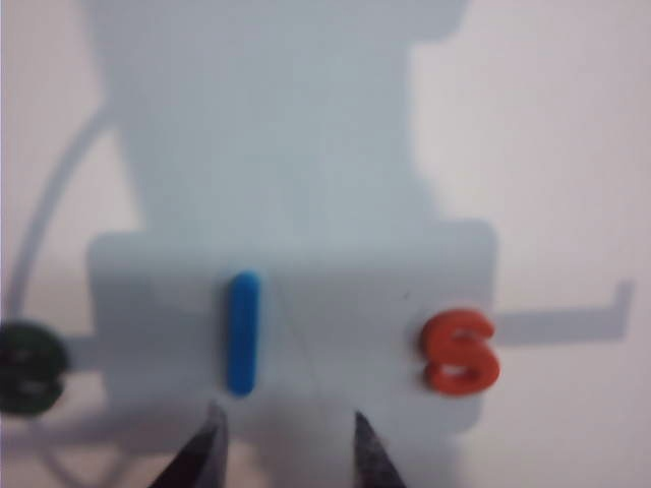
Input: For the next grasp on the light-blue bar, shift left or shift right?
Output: Looks like left.
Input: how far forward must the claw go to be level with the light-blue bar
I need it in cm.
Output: 2.7 centimeters forward.
